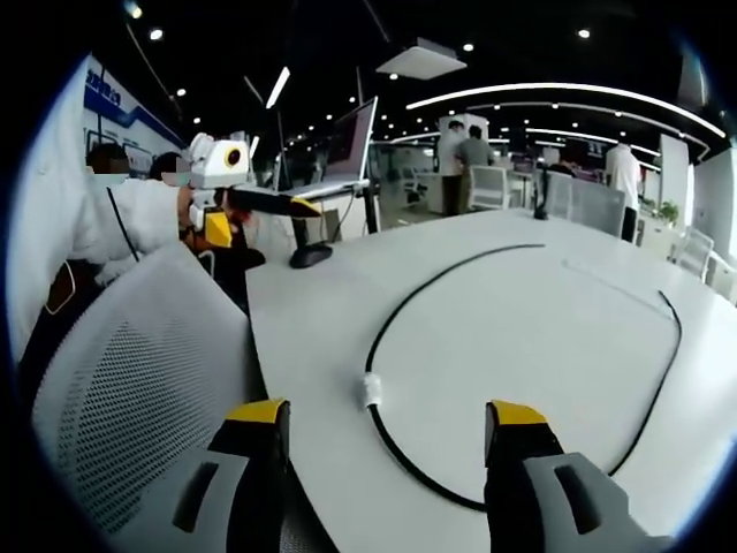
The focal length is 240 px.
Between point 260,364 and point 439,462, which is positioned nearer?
point 439,462

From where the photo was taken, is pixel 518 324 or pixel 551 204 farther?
pixel 551 204

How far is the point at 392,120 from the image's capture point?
4472 mm

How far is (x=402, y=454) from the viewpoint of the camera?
0.148m

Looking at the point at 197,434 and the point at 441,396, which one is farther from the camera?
the point at 441,396

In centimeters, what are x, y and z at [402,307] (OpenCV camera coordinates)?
(3.1, 2.7, 32.9)

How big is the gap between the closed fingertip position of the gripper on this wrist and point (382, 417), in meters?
0.074

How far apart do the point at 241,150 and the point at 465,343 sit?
0.362 metres

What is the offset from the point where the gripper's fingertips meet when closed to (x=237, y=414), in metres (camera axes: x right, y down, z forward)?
(-0.063, -0.009, -0.047)

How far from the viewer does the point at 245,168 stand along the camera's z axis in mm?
264

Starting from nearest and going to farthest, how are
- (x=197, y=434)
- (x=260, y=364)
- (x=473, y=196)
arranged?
(x=197, y=434) < (x=260, y=364) < (x=473, y=196)

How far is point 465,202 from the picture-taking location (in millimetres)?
2999

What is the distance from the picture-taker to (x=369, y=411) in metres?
0.189

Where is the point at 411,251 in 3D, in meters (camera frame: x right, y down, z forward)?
(0.070, -0.076, 0.520)

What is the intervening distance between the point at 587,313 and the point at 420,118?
5.727 meters

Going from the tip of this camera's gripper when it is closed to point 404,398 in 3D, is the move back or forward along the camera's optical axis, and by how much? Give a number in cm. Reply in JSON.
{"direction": "forward", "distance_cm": 7.4}

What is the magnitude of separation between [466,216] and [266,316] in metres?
0.747

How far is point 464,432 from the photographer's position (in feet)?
0.527

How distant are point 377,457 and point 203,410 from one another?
147 millimetres

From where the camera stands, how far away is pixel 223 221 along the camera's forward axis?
216 mm

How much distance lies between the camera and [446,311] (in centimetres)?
31.3

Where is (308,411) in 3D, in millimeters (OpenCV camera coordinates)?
(-63, 111, 190)

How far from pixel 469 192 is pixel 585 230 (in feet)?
7.264

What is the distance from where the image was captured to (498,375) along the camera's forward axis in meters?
0.208

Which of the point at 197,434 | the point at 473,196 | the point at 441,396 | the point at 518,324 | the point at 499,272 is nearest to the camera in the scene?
the point at 197,434

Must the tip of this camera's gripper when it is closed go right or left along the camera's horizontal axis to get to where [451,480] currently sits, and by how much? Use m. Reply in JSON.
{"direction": "right", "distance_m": 0.047}

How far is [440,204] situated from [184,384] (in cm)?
436.0
